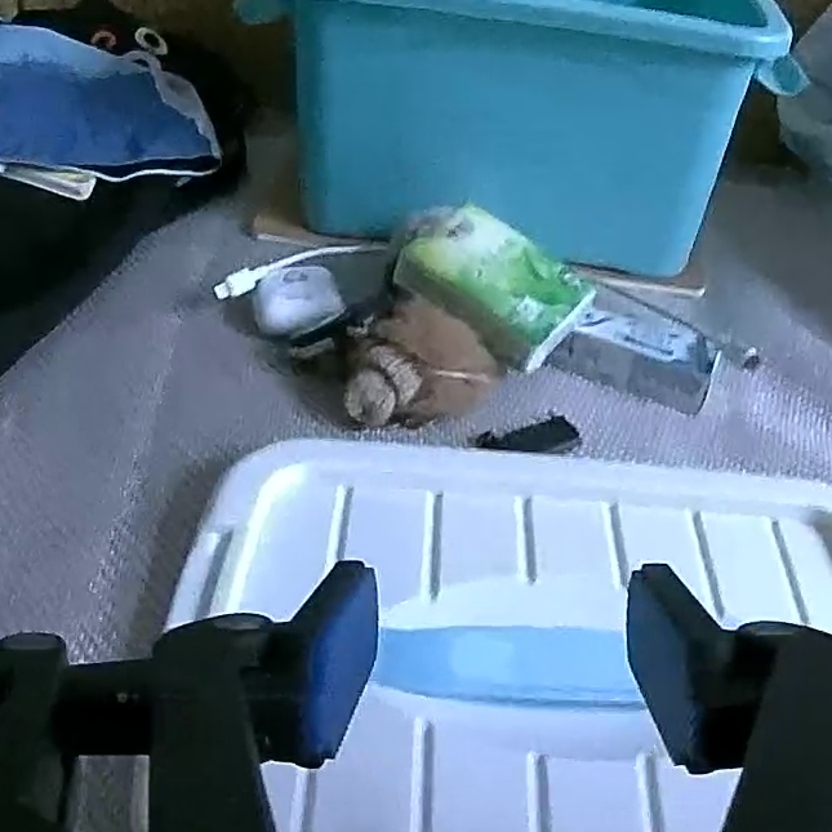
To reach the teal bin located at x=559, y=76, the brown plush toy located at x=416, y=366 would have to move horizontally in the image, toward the right.
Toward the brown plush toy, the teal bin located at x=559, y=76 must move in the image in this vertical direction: down.
